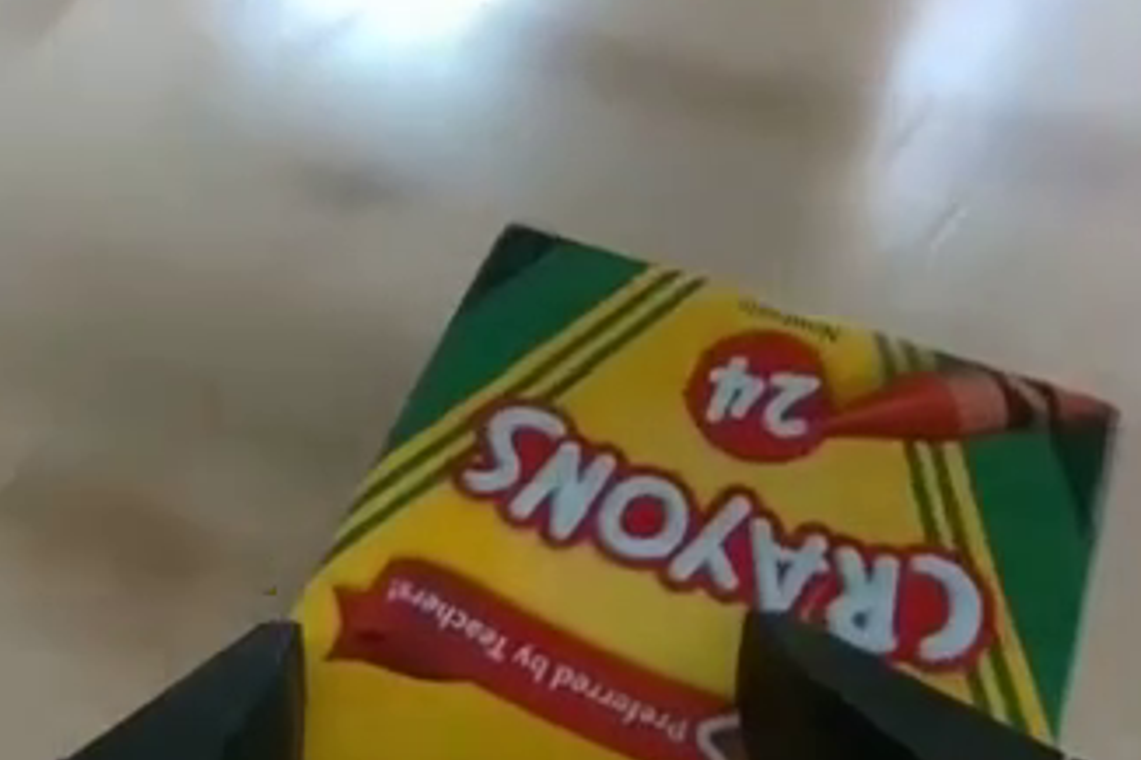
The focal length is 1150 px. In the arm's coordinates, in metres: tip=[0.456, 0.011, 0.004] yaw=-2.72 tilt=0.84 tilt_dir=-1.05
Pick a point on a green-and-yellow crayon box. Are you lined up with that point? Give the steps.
Green-and-yellow crayon box: at (726, 572)
Where the gripper would land, going straight down: (551, 708)
Gap right in the picture ≈ 0.018 m
Gap up in the picture ≈ 0.014 m
Picture right, in the arm's axes = (cos(yaw), sin(yaw)) = (cos(-2.72), sin(-2.72)) = (-0.912, -0.409)
Picture up, in the arm's axes = (-sin(yaw), cos(yaw)) = (0.409, -0.912)
Move = gap right × picture right + gap up × picture up = 0.018 × (-0.912, -0.409) + 0.014 × (0.409, -0.912) = (-0.011, -0.020) m
Goal = tip + move = (0.456, 0.011) + (-0.011, -0.020) = (0.445, -0.009) m
Length of the move = √((-0.011)² + (-0.020)²) = 0.023 m
Lined up (within 0.02 m)? 0.023 ≥ 0.02, so no
